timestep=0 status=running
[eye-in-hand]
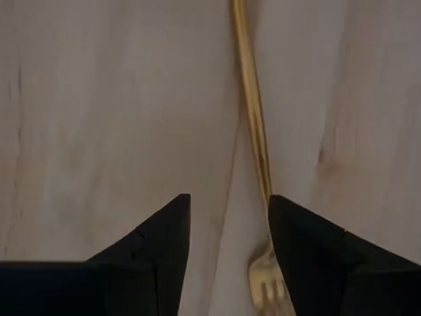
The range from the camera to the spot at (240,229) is 15.6 cm.
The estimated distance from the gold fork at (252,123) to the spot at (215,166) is 3.0 cm.
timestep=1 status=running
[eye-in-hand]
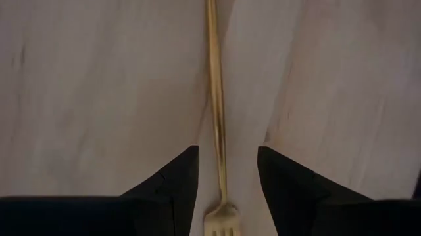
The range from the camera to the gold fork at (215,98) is 14.3 cm.
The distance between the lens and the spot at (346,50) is 16.4 cm.
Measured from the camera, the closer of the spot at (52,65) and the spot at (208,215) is the spot at (52,65).
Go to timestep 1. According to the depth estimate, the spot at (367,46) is 16.7 cm from the camera.
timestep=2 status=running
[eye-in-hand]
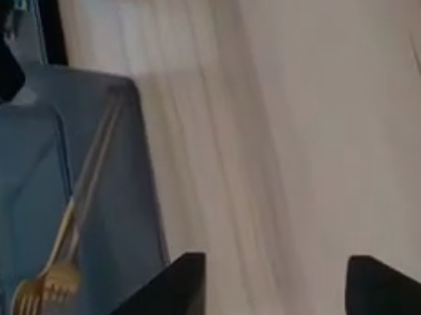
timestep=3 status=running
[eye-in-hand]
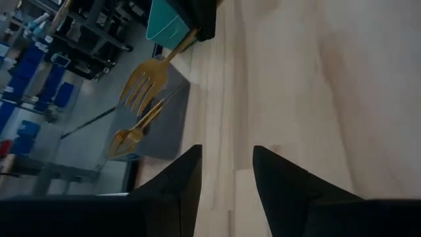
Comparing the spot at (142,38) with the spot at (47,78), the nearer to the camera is the spot at (142,38).
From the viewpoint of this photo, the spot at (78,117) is 389.7 cm away.
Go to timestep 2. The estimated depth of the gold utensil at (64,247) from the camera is 43.3 cm.
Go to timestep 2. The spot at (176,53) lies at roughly 36.4 cm from the camera.
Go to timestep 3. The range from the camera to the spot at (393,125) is 20.0 cm.
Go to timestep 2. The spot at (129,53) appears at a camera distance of 42.7 cm.
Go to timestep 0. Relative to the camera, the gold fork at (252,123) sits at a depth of 15.0 cm.
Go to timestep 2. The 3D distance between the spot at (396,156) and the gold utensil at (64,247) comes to 28.8 cm.
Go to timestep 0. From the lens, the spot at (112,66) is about 13.8 cm away.
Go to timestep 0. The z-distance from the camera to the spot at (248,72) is 14.7 cm.
